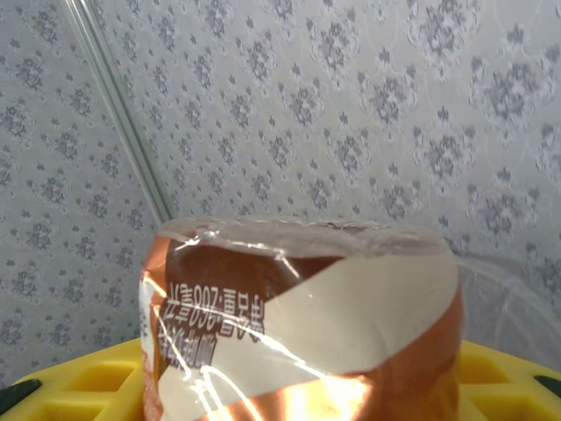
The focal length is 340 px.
Q1. Which one's further back, the spot at x=472, y=131 or the spot at x=403, y=179?
Options: the spot at x=472, y=131 | the spot at x=403, y=179
A1. the spot at x=403, y=179

Q2. Depth of the spot at x=398, y=154 from the viewer?
Options: 15.9 in | 25.5 in
A2. 15.9 in

Q3. How far does the spot at x=472, y=131 sit from the spot at x=543, y=332?
Options: 7.7 in | 13.3 in | 23.1 in
A3. 7.7 in

Q4. How far from the camera would you say the spot at x=80, y=237 is?
Options: 17.6 in | 26.5 in
A4. 26.5 in

Q5. how far the spot at x=163, y=51 from the spot at x=80, y=237
Options: 15.4 in | 30.9 in
A5. 15.4 in

Q6. Find the depth of the spot at x=543, y=332.
Options: 10.1 in | 4.6 in
A6. 10.1 in

Q7. The spot at x=163, y=51 is how far from the camera?
Options: 94.6 in | 22.1 in | 45.7 in | 10.7 in
A7. 22.1 in

Q8. How far does the camera sit from the spot at x=423, y=42?
Options: 13.1 in | 6.4 in
A8. 13.1 in

